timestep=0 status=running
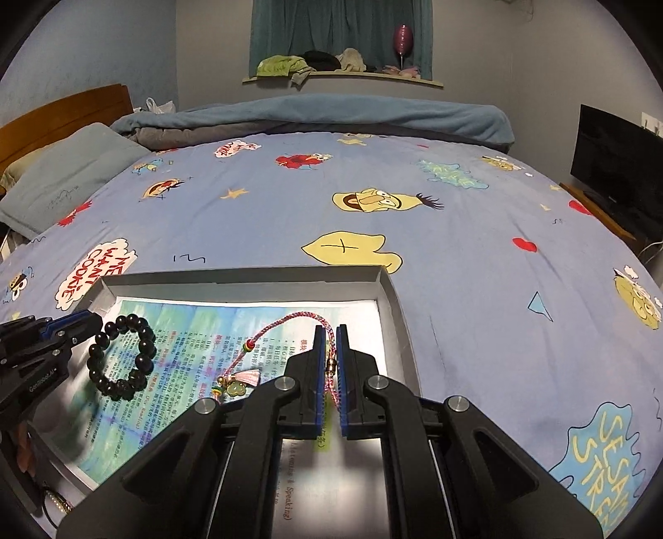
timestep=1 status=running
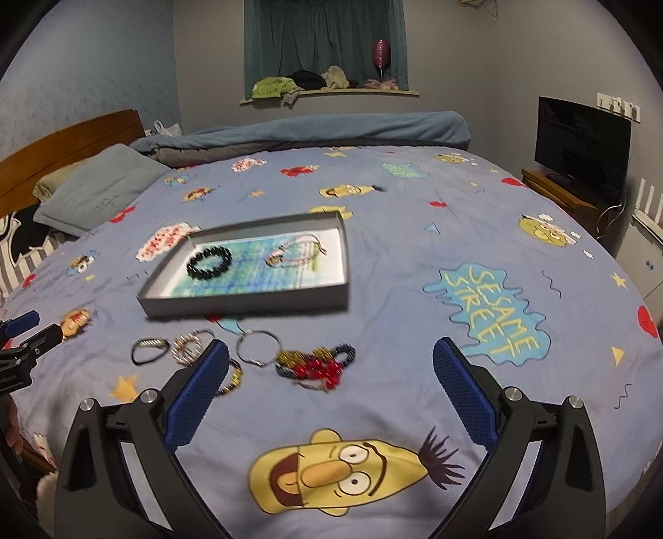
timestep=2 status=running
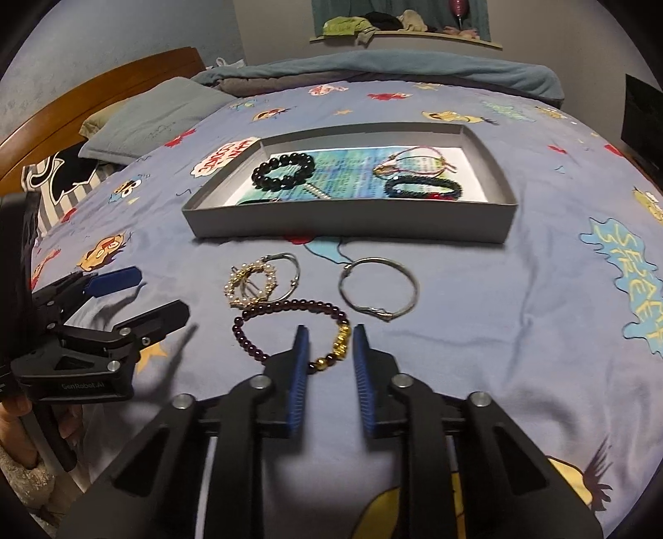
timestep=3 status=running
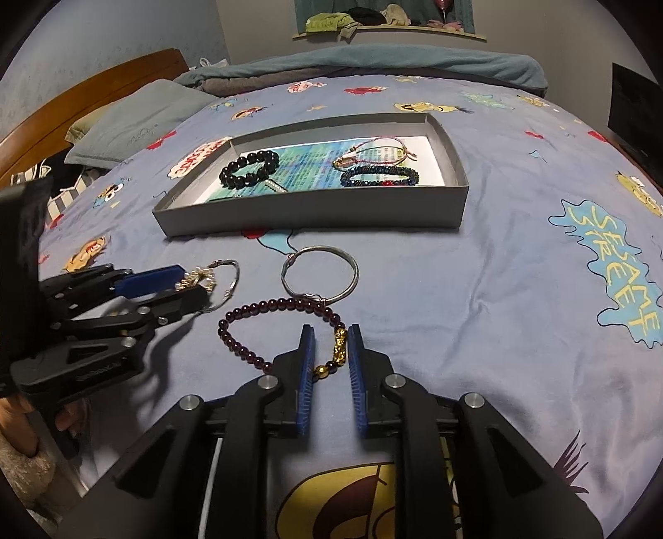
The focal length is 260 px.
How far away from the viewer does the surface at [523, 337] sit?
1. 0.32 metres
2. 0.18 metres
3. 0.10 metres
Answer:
3
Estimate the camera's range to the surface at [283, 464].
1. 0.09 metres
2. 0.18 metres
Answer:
1
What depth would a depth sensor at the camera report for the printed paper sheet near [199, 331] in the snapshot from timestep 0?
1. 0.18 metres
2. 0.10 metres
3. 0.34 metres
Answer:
1
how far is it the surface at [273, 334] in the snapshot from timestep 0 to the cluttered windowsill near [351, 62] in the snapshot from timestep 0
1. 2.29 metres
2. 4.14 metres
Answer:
1
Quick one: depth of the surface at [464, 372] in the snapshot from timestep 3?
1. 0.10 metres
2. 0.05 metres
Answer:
1
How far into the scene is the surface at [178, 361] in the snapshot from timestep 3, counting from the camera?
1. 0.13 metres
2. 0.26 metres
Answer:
1
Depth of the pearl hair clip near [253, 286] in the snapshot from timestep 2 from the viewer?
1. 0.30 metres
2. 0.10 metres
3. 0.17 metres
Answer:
3
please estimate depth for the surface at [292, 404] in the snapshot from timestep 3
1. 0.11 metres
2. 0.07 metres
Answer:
2
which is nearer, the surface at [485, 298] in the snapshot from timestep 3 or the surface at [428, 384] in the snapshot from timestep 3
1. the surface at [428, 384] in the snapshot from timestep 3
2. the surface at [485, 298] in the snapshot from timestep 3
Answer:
1
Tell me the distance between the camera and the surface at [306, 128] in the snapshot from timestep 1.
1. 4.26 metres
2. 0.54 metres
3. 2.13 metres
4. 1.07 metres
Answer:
4
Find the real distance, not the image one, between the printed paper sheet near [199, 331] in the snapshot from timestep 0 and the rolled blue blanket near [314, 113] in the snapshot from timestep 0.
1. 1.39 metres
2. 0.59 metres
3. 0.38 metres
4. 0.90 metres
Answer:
4
